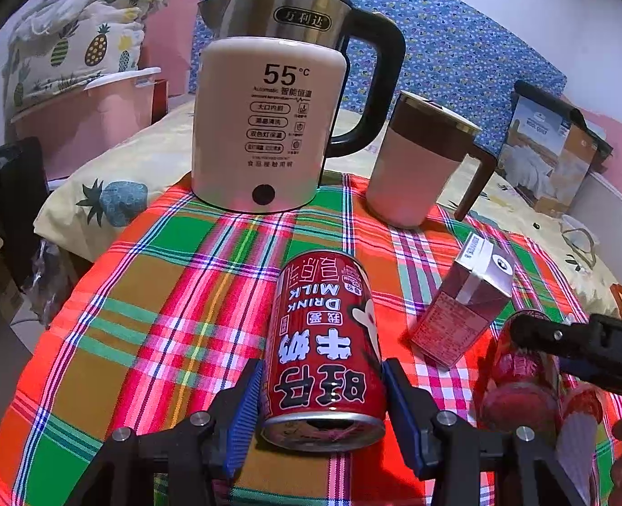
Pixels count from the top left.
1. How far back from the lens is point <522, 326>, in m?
0.129 m.
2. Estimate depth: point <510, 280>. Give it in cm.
12.3 cm.
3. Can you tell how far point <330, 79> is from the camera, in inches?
8.1 in.
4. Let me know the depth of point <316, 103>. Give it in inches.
8.4 in.
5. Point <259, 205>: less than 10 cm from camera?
Nope.
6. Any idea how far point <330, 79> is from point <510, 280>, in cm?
20.4 cm.
